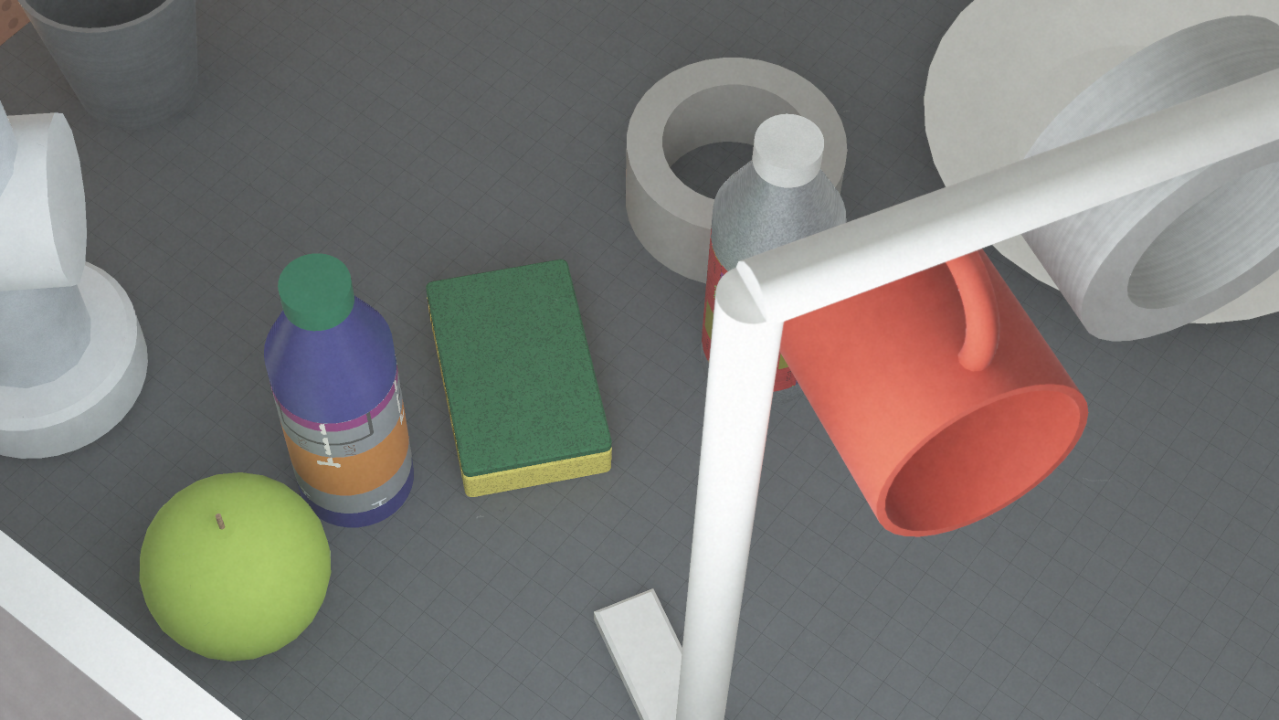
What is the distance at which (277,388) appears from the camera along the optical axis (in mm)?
853

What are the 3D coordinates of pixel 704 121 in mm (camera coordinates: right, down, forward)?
(35, -126, 1050)

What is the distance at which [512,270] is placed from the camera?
0.990 m

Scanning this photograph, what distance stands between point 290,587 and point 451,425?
14.0 centimetres

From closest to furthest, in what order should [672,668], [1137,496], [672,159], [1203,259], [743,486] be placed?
1. [743,486]
2. [1203,259]
3. [672,668]
4. [1137,496]
5. [672,159]

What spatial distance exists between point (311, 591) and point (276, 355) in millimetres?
108

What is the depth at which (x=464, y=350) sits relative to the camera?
96.5 cm

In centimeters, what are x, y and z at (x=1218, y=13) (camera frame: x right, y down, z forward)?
(32.2, -19.3, 110.6)

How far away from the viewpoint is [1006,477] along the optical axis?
66.8 centimetres

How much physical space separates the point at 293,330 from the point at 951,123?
400 millimetres

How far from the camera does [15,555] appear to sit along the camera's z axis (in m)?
0.690

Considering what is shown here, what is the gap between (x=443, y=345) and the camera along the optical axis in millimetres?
966

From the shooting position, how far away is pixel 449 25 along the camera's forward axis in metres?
1.109

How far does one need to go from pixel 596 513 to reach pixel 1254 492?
320 millimetres

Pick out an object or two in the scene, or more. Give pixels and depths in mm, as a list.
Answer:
- sponge (518,378): 957 mm

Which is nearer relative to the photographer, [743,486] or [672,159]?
[743,486]

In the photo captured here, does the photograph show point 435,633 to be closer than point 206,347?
Yes

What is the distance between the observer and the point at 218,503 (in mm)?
864
